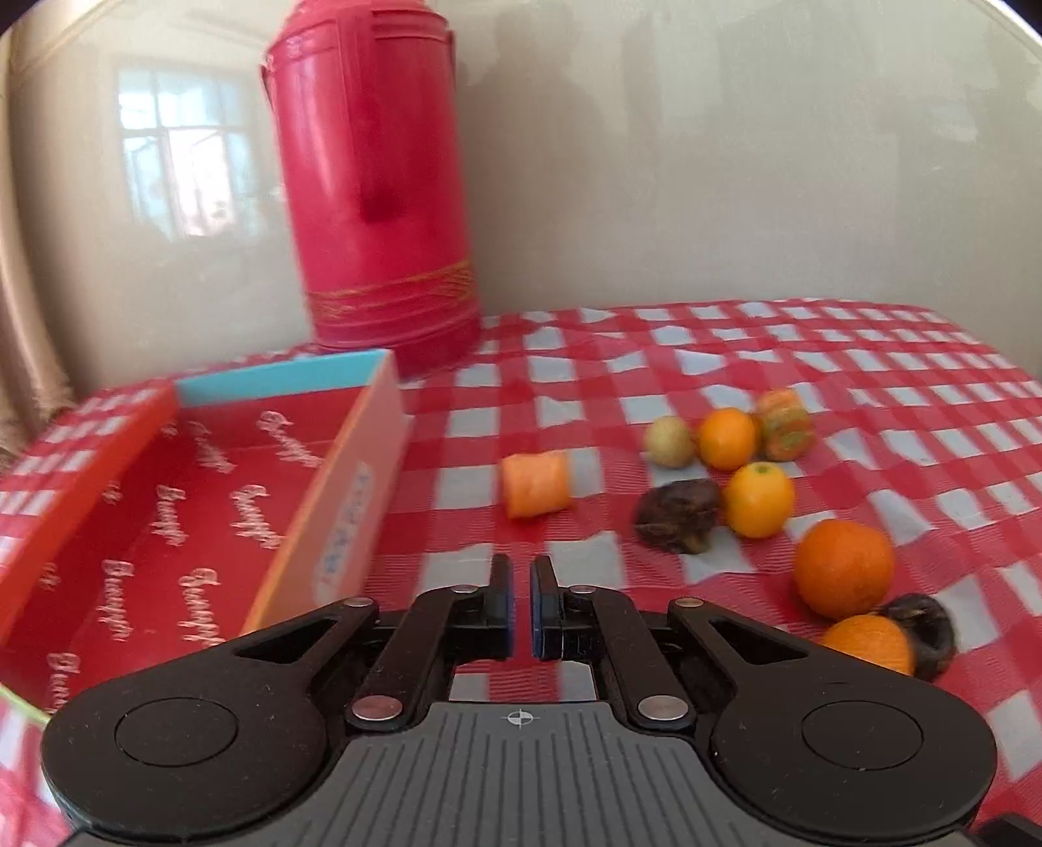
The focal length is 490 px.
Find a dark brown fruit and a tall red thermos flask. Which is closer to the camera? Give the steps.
Dark brown fruit: at (675, 516), depth ≈ 17.9 cm
Tall red thermos flask: at (356, 75), depth ≈ 22.0 cm
Comparison: 17.9 < 22.0
Closer to the camera: dark brown fruit
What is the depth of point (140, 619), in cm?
17.0
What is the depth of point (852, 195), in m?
0.405
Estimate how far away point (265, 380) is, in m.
0.268
